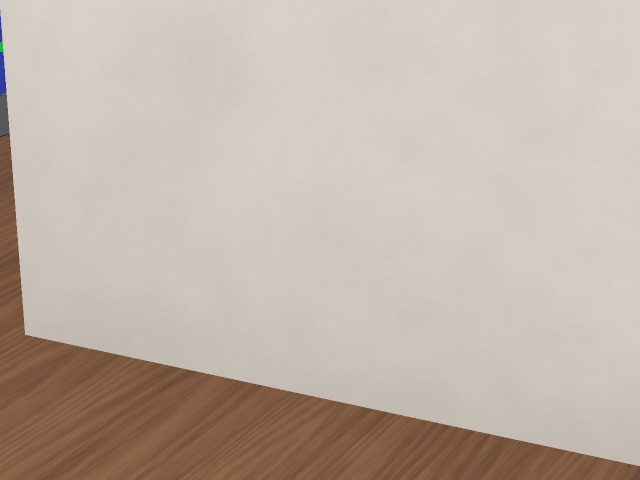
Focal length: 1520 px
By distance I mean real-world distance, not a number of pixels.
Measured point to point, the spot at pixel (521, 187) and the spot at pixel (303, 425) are 0.119 m apart.
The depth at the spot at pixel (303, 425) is 0.543 m.
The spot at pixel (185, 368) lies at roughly 0.584 m from the camera.
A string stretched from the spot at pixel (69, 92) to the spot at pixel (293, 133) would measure 0.092 m.
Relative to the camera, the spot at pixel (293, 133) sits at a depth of 0.528 m.
